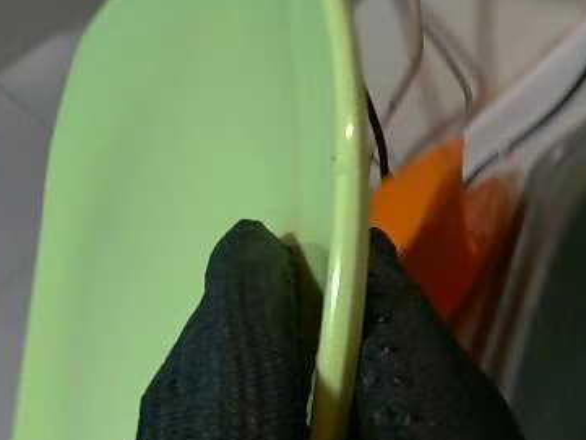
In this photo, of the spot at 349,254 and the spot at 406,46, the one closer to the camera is the spot at 349,254.
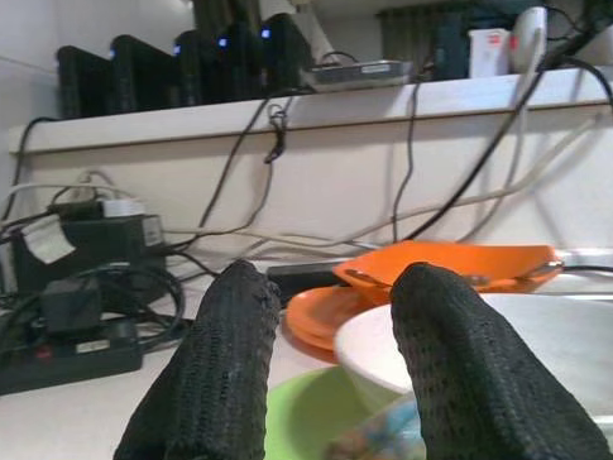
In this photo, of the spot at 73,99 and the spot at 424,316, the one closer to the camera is the spot at 424,316.
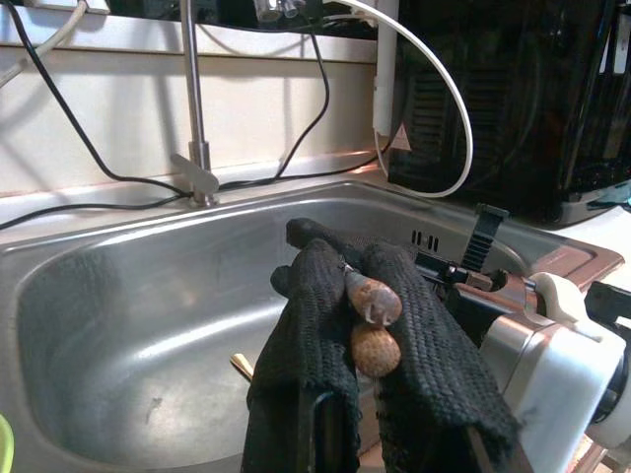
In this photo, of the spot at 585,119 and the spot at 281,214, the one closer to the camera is the spot at 585,119.
